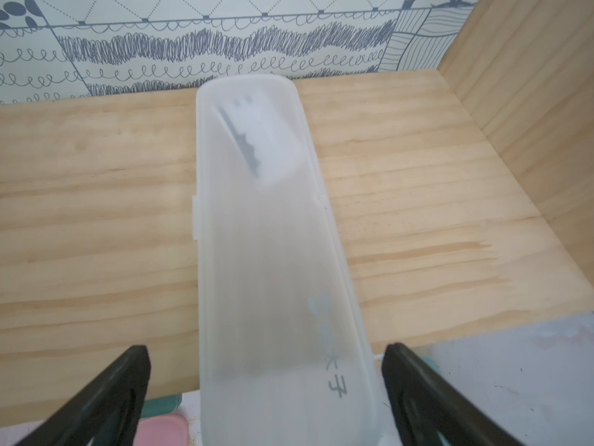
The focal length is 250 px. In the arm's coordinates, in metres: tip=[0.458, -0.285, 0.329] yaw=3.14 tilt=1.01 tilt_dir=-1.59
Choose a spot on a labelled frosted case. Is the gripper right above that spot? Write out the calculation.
Labelled frosted case: pixel (289, 383)
Spot straight below the gripper: (266, 360)
Gap right in the picture ≈ 0.009 m
Gap up in the picture ≈ -0.008 m
Picture right, in the arm's axes = (cos(yaw), sin(yaw)) = (cos(3.14), sin(3.14)) = (-1.000, 0.002)
Picture up, in the arm's axes = (-sin(yaw), cos(yaw)) = (-0.002, -1.000)
Move = gap right × picture right + gap up × picture up = 0.009 × (-1.000, 0.002) + (-0.008) × (-0.002, -1.000) = (-0.009, 0.008) m
Target = tip + move = (0.458, -0.285) + (-0.009, 0.008) = (0.449, -0.277) m
Distance to move = √((-0.009)² + 0.008²) = 0.012 m
Lined up (within 0.02 m)? 0.012 < 0.02, so yes
